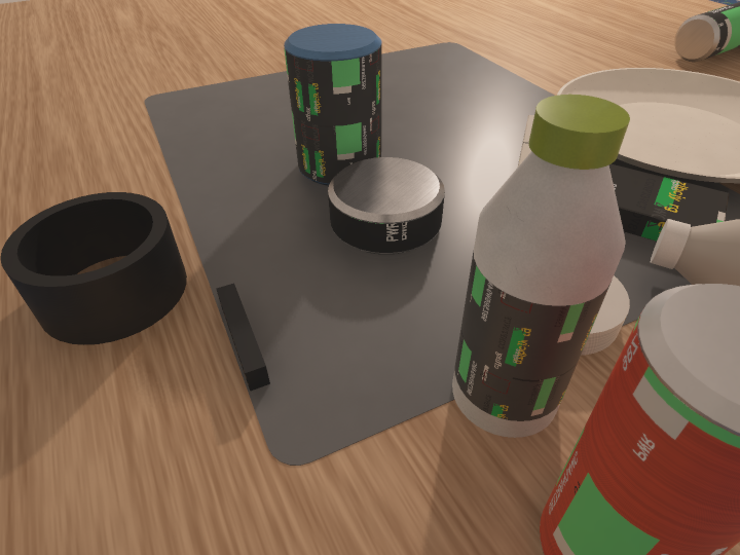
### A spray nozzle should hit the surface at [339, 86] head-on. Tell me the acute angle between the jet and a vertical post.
90 degrees.

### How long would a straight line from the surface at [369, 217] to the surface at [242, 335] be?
116 mm.

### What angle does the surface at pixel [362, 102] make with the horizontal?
90 degrees.

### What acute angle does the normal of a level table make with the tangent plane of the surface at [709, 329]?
90 degrees.

